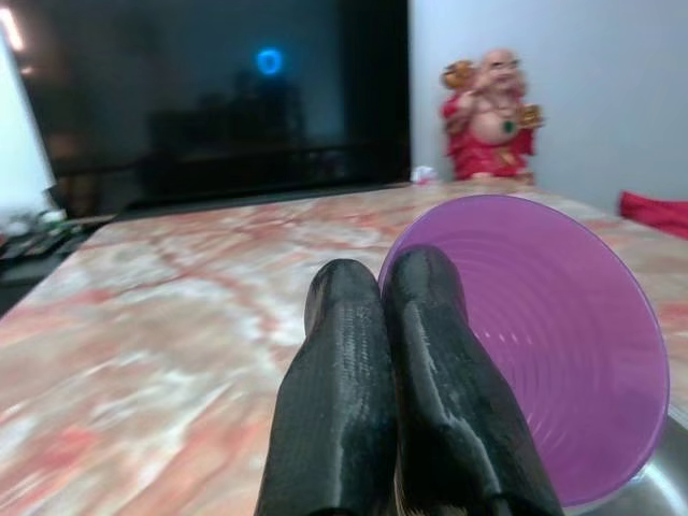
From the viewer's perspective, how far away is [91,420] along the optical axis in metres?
0.336

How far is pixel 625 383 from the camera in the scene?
0.116 metres

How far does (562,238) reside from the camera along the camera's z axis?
0.423 feet

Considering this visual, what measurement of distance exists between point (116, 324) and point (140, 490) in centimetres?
25.4

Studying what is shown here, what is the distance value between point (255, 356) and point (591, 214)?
0.631 meters

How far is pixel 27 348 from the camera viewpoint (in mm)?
446

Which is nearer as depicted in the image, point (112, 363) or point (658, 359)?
point (658, 359)

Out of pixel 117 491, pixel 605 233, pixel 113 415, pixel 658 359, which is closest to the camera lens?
pixel 658 359

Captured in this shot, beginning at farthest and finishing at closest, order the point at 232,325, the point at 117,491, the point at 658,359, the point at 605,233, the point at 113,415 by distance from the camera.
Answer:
the point at 605,233 → the point at 232,325 → the point at 113,415 → the point at 117,491 → the point at 658,359

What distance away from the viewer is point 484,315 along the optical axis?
0.468 feet

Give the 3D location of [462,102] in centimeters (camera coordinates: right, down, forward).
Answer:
(35.2, -46.0, 128.7)

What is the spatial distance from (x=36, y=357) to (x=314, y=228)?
435 mm

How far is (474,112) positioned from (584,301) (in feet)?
4.339

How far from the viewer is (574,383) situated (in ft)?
0.417

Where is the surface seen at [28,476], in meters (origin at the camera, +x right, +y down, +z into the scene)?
(-0.213, 0.149, 0.290)

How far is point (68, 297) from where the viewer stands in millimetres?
560

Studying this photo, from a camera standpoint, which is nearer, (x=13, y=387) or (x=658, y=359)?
(x=658, y=359)

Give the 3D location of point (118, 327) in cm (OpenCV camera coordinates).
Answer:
(-24.9, 7.8, 47.3)

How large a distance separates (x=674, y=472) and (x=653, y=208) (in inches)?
31.89

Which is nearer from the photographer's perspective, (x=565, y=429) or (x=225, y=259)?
(x=565, y=429)

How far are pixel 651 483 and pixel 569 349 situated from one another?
0.605 feet

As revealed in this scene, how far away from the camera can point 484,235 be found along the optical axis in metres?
0.133

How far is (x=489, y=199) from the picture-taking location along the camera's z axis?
0.127m
